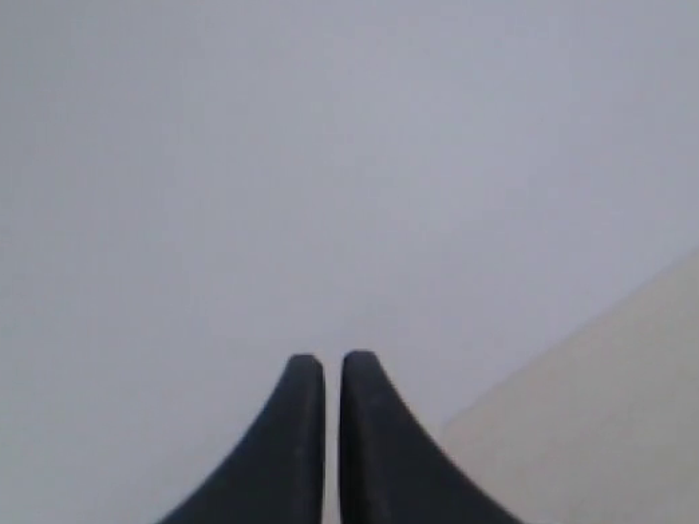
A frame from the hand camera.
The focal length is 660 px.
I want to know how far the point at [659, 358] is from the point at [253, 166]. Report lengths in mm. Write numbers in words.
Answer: Four hundred four millimetres.
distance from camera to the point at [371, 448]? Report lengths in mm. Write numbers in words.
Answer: Eighty-five millimetres.
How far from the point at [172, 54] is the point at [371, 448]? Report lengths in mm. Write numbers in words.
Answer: Five hundred seventy-six millimetres.
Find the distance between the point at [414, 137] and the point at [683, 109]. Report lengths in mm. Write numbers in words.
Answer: Two hundred forty-three millimetres.
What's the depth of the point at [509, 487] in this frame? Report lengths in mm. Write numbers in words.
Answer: Six hundred eight millimetres.
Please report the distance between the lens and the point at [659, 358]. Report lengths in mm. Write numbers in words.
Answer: Five hundred ninety millimetres.
